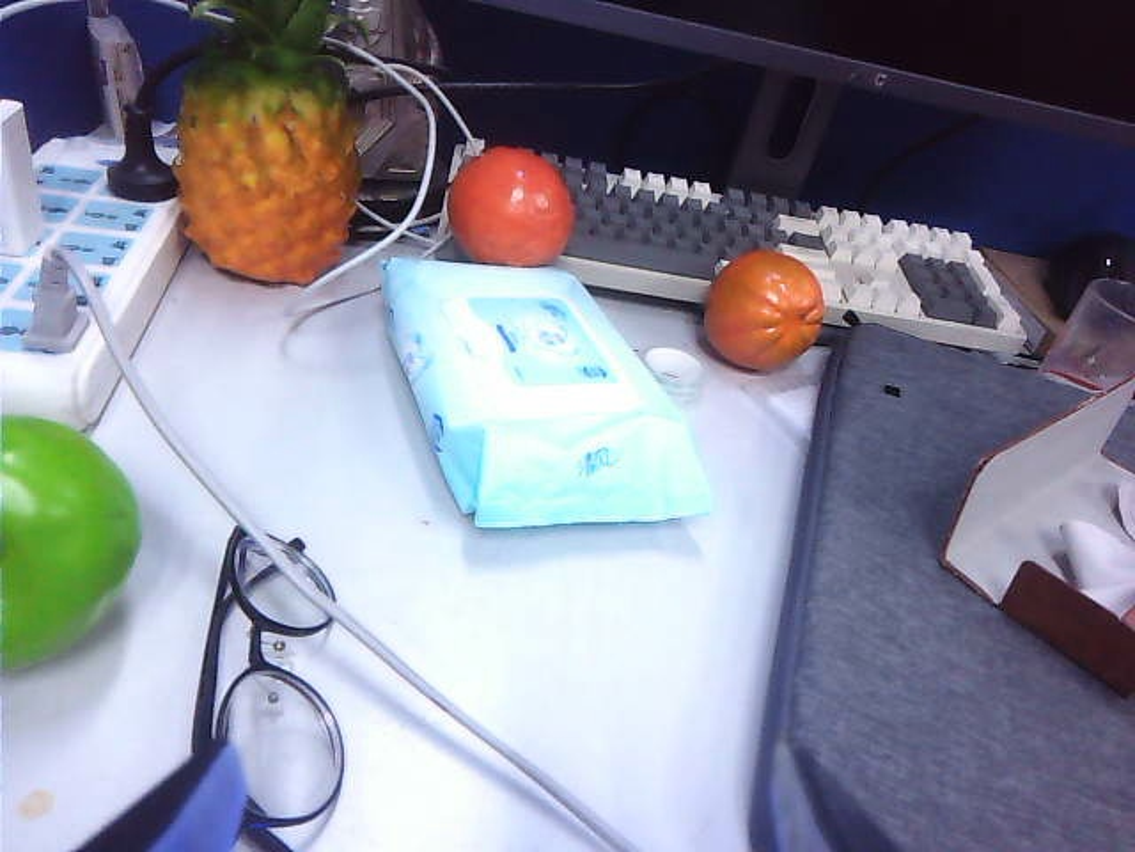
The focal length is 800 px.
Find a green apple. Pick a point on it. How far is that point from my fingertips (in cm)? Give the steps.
Where the fingertips would meet: at (503, 751), depth ≈ 9.5 cm
Green apple: at (55, 535), depth ≈ 24.1 cm
Ahead = object depth − fingertip depth = 24.1 − 9.5 = 14.6 cm
Right of the fingertips ≈ -14.8 cm
Down from the fingertips ≈ -0.6 cm
Straight-line distance = √(ahead² + right² + down²) = √(14.6² + (-14.8)² + (-0.6)²) = 20.8 cm
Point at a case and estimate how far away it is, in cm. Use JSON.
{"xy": [1072, 622], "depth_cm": 33.9}
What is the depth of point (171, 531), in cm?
33.0
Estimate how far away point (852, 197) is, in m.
0.706
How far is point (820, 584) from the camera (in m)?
0.351
